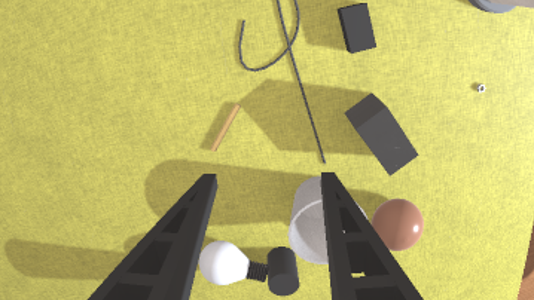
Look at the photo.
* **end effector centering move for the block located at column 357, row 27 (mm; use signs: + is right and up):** (72, 12)
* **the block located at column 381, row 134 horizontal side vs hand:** right
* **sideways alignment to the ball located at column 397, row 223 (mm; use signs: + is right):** 124
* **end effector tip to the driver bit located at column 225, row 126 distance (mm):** 299
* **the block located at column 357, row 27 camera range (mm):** 371
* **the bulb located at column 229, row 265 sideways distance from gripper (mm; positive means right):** -75
